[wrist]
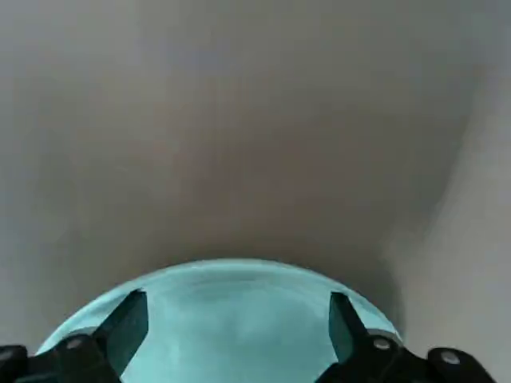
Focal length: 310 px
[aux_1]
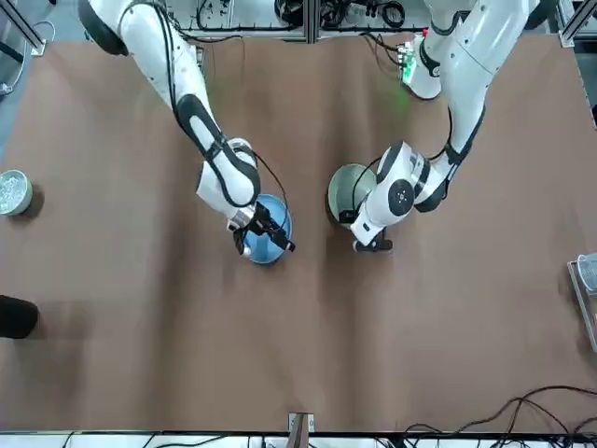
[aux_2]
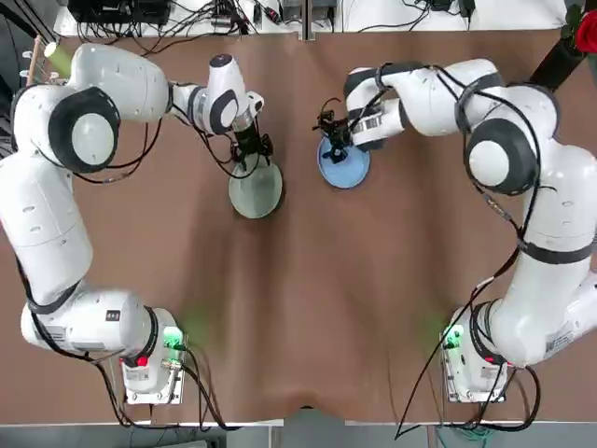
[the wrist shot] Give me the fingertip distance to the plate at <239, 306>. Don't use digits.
Five millimetres
